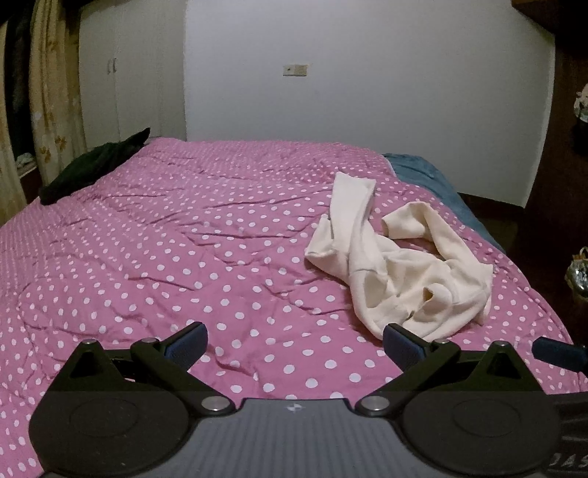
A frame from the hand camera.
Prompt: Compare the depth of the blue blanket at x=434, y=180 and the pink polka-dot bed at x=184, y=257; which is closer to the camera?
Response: the pink polka-dot bed

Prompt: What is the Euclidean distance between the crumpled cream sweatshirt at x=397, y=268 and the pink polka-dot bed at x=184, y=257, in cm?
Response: 26.5 centimetres

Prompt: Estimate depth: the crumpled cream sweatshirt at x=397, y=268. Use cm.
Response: 30.7 centimetres

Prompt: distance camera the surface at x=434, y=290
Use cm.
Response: 26.1 centimetres

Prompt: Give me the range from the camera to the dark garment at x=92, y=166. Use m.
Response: 0.808 metres

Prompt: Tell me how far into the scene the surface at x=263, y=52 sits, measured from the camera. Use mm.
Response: 1588 millimetres

